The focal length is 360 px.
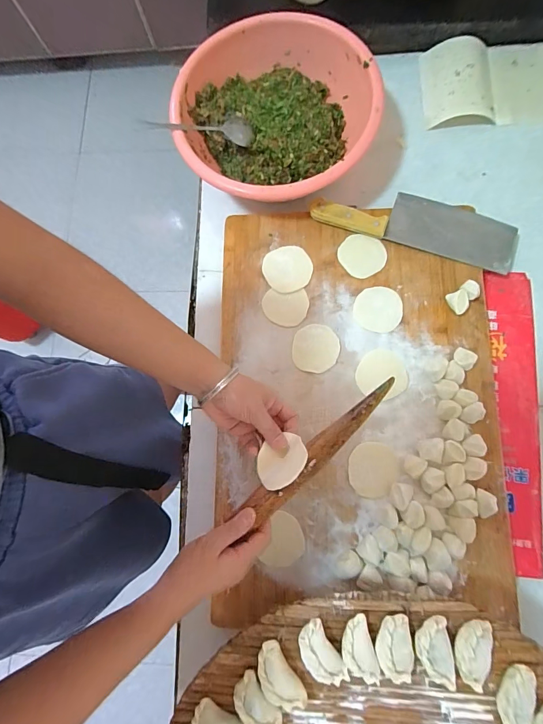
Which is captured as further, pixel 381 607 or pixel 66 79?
pixel 66 79

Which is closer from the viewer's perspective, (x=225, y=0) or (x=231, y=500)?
(x=231, y=500)

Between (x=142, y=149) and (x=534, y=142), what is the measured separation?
1.474 metres

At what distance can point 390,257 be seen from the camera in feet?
1.707

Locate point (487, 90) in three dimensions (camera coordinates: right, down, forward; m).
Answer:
(0.334, -0.419, 0.559)

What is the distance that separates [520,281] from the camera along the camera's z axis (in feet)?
1.706

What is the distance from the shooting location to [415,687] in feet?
1.121

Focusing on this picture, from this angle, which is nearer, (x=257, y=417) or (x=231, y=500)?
(x=257, y=417)

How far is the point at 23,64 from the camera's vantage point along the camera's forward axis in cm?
151.3

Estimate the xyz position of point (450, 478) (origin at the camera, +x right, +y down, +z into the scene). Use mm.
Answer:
(225, 146, 455)

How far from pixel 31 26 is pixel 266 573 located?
1984 mm

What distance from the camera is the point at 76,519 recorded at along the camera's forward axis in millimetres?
396

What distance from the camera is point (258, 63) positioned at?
1.914 ft

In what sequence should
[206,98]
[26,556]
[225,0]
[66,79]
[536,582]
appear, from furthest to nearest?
[66,79], [225,0], [206,98], [536,582], [26,556]

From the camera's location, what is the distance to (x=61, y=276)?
321 mm

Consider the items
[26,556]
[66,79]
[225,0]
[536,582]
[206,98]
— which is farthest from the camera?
[66,79]

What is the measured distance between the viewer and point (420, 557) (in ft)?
1.451

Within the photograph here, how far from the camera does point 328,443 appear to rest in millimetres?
387

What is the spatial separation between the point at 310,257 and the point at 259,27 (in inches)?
13.72

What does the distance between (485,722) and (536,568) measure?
19.7cm

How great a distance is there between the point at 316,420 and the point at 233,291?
0.726ft

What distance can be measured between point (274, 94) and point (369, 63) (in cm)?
13.9

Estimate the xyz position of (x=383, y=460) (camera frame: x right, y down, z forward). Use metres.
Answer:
(0.145, 0.128, 0.471)
